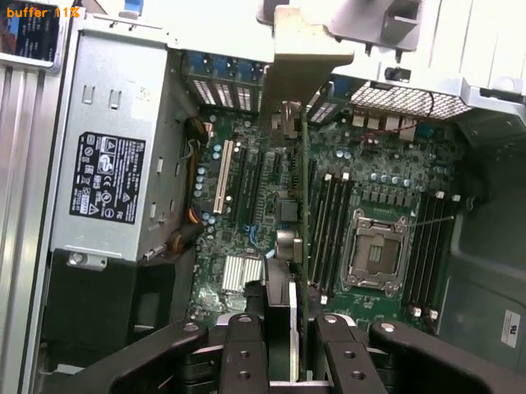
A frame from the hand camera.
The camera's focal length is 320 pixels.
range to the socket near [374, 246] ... 39 cm
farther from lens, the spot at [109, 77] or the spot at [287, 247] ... the spot at [109, 77]
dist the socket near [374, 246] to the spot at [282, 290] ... 30 cm
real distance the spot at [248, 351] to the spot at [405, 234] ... 36 cm
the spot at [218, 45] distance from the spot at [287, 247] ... 17 cm
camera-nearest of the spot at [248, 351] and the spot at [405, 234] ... the spot at [248, 351]
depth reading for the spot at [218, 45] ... 24 cm
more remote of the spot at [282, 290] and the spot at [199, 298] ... the spot at [199, 298]
